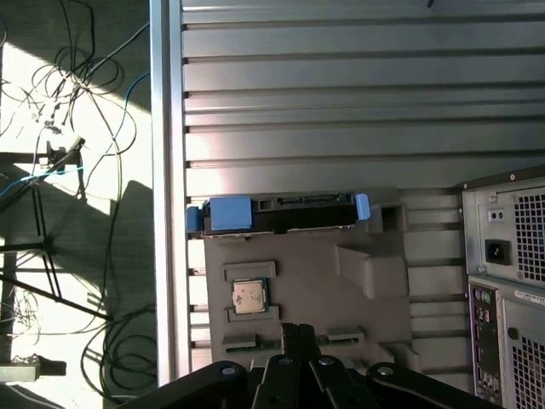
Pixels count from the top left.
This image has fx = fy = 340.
The front-to-back separation from the computer case at pixel (507, 256) back to pixel (48, 278) is 84 cm.
Pixel (276, 181) has a depth from the camera of 38 cm.
For pixel (504, 162) versus pixel (90, 192), closer to the camera is pixel (504, 162).
Comparing pixel (247, 264) and pixel (57, 234), the more distant object is pixel (57, 234).
The distance from the camera to pixel (62, 252) is 119 cm.
The distance separating the computer case at pixel (507, 256) and pixel (90, 192) is roughly 125 cm.
